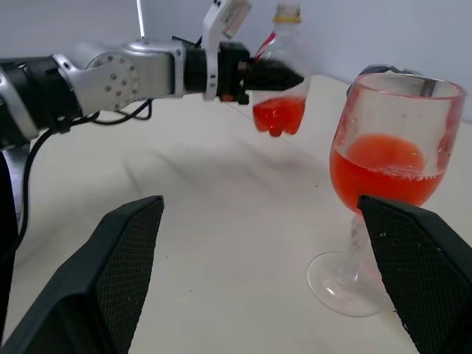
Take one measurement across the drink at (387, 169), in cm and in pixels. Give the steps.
Actual span ≈ 5.5 cm
Edge pixels: (331, 176), (423, 166)
Span in the image = √((423 - 331)² + (176 - 166)²) = 93 px
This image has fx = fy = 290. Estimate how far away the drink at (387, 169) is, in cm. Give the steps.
Depth = focal length · actual span / span in the image = 290 · 5.5 / 93 = 17.2 cm
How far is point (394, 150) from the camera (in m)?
0.166
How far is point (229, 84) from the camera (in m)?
0.322
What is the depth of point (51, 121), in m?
0.259
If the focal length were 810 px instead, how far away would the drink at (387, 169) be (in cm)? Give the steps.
Depth = focal length · actual span / span in the image = 810 · 5.5 / 93 = 47.9 cm
